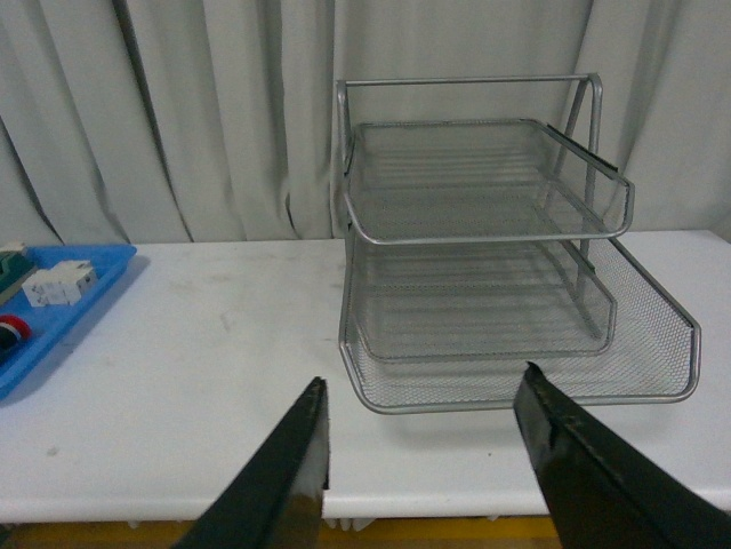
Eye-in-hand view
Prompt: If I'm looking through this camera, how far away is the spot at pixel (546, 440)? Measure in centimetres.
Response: Maybe 8.4 cm.

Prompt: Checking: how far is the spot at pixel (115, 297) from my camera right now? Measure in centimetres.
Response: Approximately 63.1 cm.

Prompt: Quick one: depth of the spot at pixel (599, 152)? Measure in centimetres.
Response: I'd estimate 67.2 cm.

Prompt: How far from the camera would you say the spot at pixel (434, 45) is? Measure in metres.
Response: About 0.607 m.

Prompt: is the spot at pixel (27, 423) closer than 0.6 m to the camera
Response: Yes.

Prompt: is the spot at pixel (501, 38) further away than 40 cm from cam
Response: Yes.

